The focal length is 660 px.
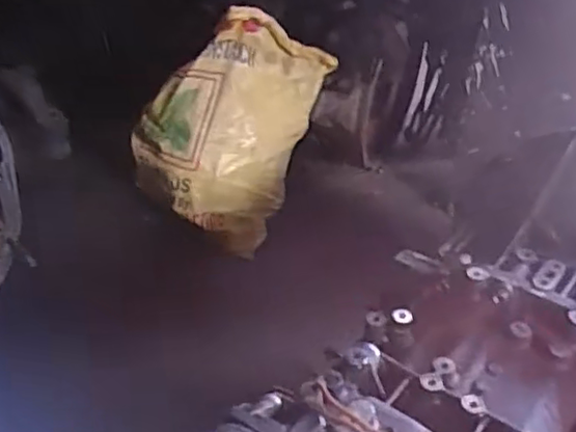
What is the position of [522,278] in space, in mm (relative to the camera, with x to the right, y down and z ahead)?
(314, 84, 892)

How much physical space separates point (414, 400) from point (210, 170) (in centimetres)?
95.5

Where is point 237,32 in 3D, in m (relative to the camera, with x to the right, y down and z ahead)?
(-0.115, -0.414, 1.488)

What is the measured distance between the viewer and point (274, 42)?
5.144 ft

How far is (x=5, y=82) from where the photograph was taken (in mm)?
1162

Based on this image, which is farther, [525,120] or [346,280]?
[346,280]

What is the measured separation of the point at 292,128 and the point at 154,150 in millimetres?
352

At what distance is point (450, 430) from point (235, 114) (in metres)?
0.98

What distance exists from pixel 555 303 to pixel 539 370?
3.92 inches

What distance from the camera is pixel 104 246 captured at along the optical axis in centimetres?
195.7

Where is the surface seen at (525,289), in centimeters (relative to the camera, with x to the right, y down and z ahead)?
(31.2, 9.6, 87.5)

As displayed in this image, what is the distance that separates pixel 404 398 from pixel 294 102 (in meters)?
1.04

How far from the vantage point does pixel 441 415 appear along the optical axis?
77.0cm

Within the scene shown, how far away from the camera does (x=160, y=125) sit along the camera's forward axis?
1.58 m

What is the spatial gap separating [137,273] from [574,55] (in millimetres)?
1311

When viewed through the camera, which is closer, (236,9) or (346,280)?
(236,9)

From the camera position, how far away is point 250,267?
194.0 cm

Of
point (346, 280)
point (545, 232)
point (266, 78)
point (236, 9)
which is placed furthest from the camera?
point (346, 280)

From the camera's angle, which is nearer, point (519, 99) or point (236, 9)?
point (236, 9)

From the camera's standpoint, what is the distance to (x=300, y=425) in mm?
679

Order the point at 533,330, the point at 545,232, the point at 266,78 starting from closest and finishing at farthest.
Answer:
the point at 533,330
the point at 545,232
the point at 266,78

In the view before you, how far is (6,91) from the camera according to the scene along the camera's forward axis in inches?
45.52

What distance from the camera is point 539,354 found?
2.681 feet
